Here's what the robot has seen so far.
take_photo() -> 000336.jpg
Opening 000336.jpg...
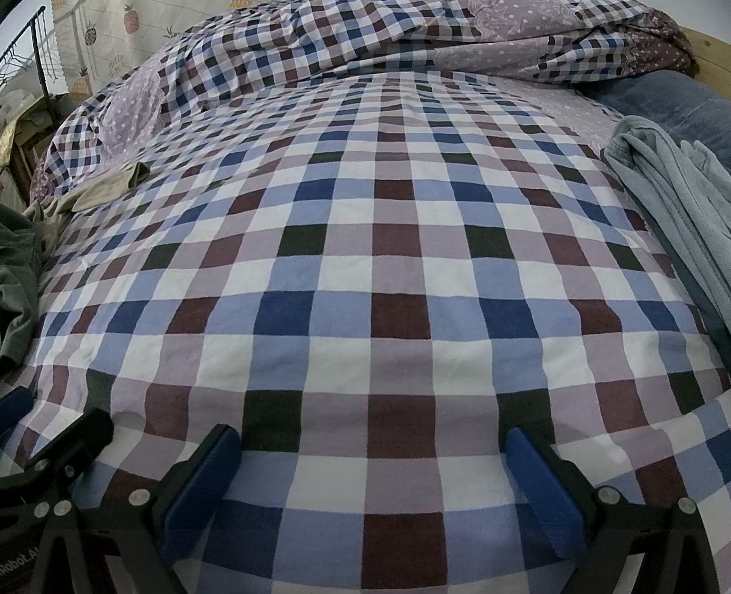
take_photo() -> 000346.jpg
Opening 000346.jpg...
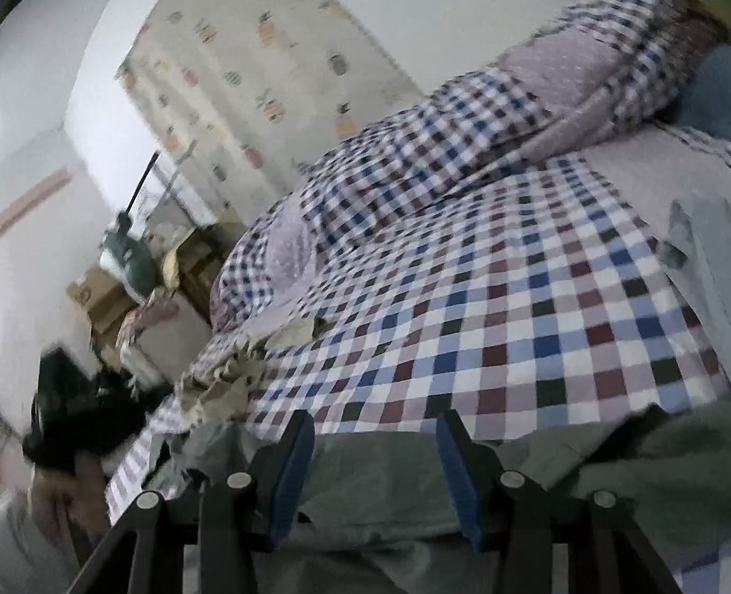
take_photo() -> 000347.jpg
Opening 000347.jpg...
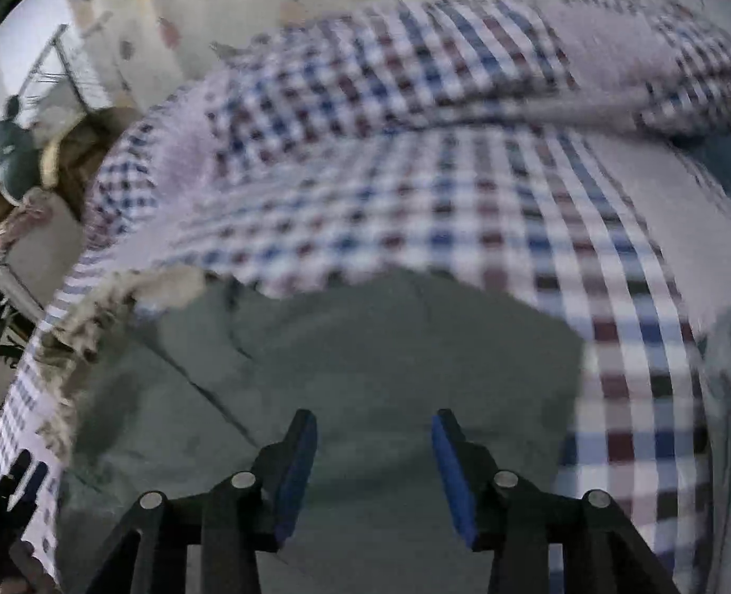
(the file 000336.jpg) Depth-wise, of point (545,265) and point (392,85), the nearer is point (545,265).
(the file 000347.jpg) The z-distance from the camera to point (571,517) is 5.4cm.
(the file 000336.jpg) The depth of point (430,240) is 16.5cm.
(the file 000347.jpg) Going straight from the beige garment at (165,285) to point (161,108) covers 72.2cm.
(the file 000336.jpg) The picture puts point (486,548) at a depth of 6.7cm.
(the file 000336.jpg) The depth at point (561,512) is 5.8cm.
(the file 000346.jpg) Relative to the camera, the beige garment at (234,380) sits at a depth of 52.6cm.
